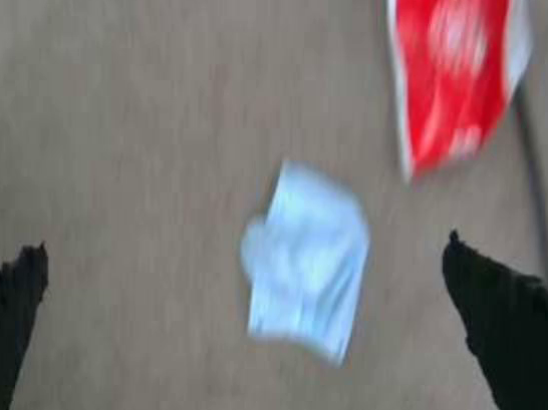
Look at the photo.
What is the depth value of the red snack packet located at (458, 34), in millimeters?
~443 mm.

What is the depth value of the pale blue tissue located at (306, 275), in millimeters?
~438 mm.

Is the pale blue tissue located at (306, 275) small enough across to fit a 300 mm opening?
Yep.

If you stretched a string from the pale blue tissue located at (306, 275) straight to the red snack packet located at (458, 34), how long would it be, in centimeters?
~22 cm.

